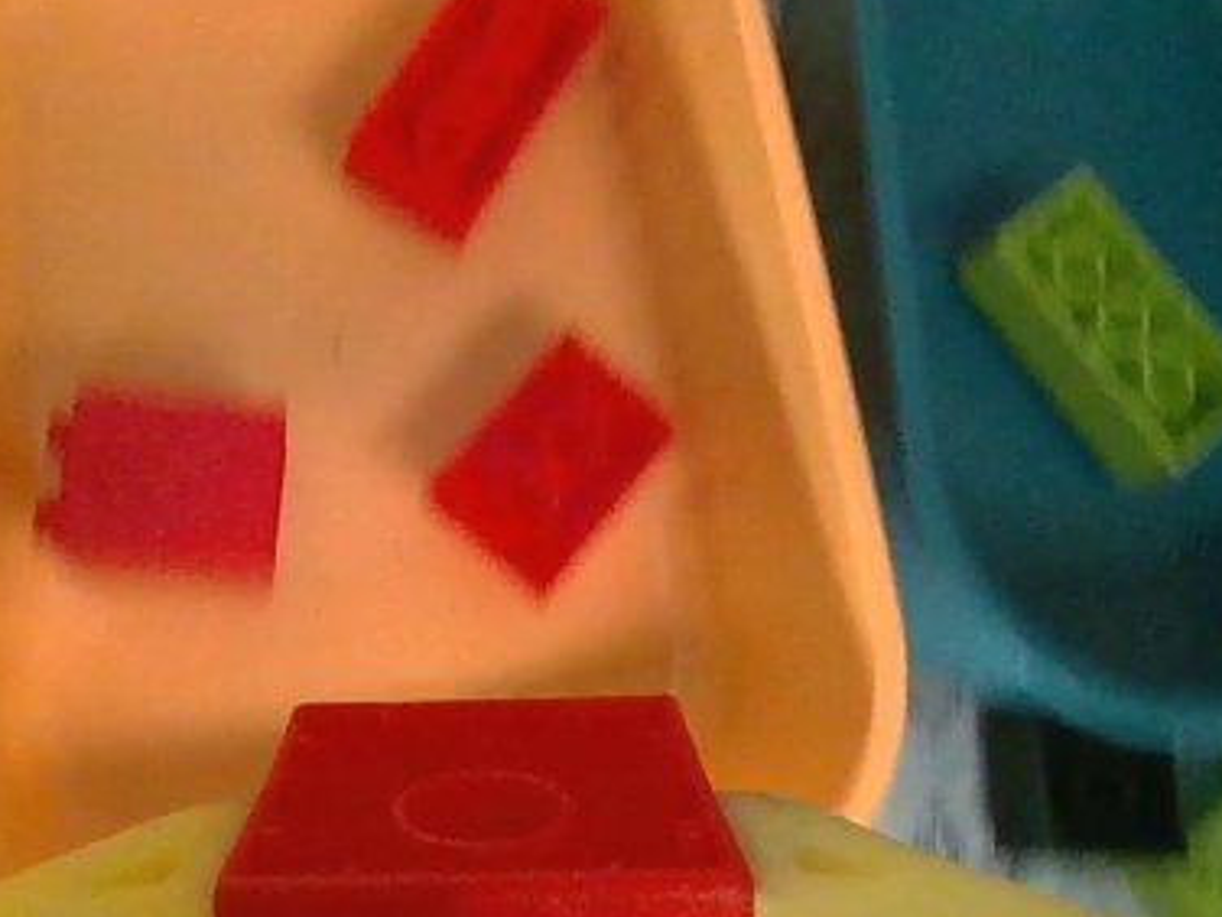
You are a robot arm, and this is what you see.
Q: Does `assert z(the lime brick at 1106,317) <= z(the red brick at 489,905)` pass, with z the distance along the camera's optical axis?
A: no
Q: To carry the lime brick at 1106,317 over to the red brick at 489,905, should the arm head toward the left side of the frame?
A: yes
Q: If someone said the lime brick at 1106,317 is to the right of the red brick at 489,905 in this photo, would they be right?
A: yes
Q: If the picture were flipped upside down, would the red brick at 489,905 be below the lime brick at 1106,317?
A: no
